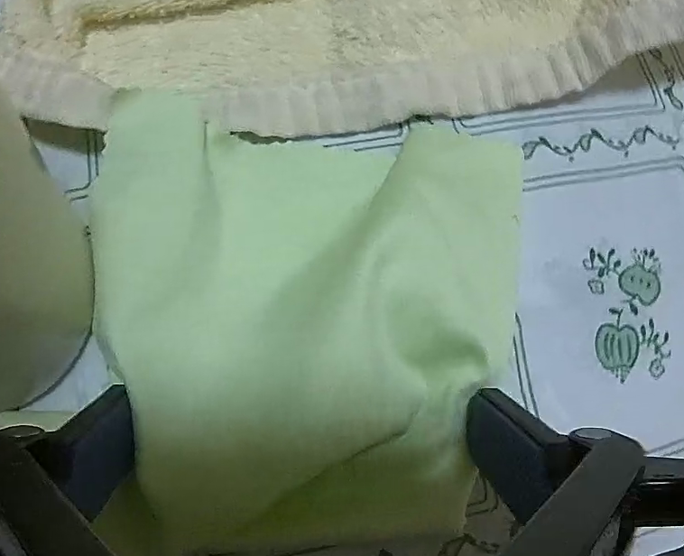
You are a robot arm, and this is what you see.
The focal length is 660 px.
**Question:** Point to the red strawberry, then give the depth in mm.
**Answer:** Not found.

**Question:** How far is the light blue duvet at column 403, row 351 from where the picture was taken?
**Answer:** No light blue duvet in this image.

**Question:** Depth reading at point column 245, row 167?
**Answer:** 167 mm.

**Question:** i need the depth for the light green cloth at column 309, row 291
**Answer:** 151 mm.

